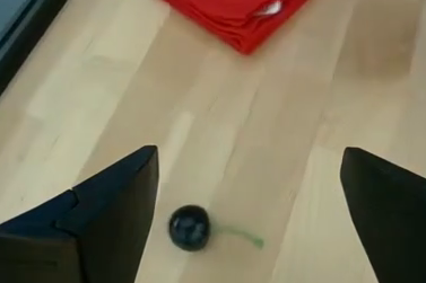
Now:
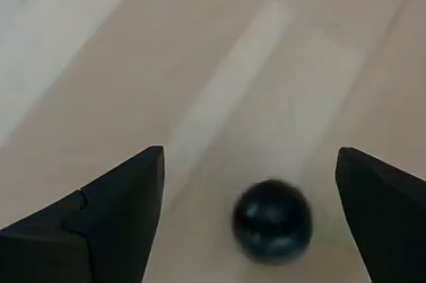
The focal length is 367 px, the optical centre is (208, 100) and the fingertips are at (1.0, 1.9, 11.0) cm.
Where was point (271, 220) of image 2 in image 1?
[187, 224]
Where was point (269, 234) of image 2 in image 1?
[189, 233]
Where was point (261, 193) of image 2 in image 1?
[182, 211]
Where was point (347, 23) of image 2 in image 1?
[226, 112]
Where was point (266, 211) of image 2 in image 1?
[184, 220]
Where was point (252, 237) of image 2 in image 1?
[179, 235]
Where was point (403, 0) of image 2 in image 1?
[256, 91]
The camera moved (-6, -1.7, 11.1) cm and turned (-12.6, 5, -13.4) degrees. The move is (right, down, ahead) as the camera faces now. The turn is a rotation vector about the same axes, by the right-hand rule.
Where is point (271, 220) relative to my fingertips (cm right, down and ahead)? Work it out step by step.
Same point in image 1: (187, 224)
Lens distortion: small
Without the rotation = (187, 224) rotated by (12.6, -5, 13.4) degrees = (138, 129)
Parallax in x = 138 - 271 = -133 px
Pixels from centre = 138 - 208 = -70 px
Depth = (focal length · move right - pixels from centre · move ahead) / parallax = (367 · (-6) - (-70) · 11.1) / (-133) = (-2202 - (-777)) / (-133) = -1425 / (-133) = 10.7 cm
Right of the camera = (x - centre x) · depth / focal length = (271 - 208) · 10.7 / 367 = 1.8 cm
Down from the camera = (y - centre y) · depth / focal length = (220 - 100) · 10.7 / 367 = 3.5 cm
From the fingertips = (right, down, depth) - fingertips = (1.8, 3.5, 10.7) - (1.0, 1.9, 11.0) = (0.8, 1.6, -0.3) cm
Would the fingertips close on that exact spot? maybe
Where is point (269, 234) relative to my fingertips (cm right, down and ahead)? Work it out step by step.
Same point in image 1: (189, 233)
Lens distortion: small
Without the rotation = (189, 233) rotated by (12.6, -5, 13.4) degrees = (139, 138)
Parallax in x = 139 - 269 = -130 px
Pixels from centre = 139 - 208 = -69 px
Depth = (focal length · move right - pixels from centre · move ahead) / parallax = (367 · (-6) - (-69) · 11.1) / (-130) = (-2202 - (-765.9)) / (-130) = -1436.1 / (-130) = 11.0 cm
Right of the camera = (x - centre x) · depth / focal length = (269 - 208) · 11.0 / 367 = 1.8 cm
Down from the camera = (y - centre y) · depth / focal length = (234 - 100) · 11.0 / 367 = 4.0 cm
From the fingertips = (right, down, depth) - fingertips = (1.8, 4.0, 11.0) - (1.0, 1.9, 11.0) = (0.8, 2.1, 0.0) cm
Would the fingertips close on that exact spot? no
